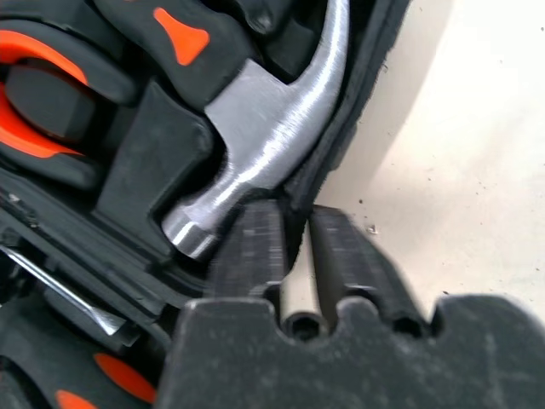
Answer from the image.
1. What depth does the camera see the surface at (312, 116) at? Reply in plain English.
I'd estimate 99 millimetres.
2. Give me the range from the camera to the surface at (439, 79). Reply in plain English.
Depth: 114 millimetres.
3. What's the depth to the surface at (240, 172)? Reply in plain English.
Roughly 103 millimetres from the viewpoint.
4. Roughly how far is the surface at (439, 79) from the surface at (16, 97) in the actual scene? Reply in plain English.
Close to 151 millimetres.
5. depth from camera for the surface at (137, 122)
Reply in plain English.
That's 115 millimetres.
6. How far is the surface at (483, 237) to the surface at (240, 172)? Reply in plain English.
Looks like 83 millimetres.
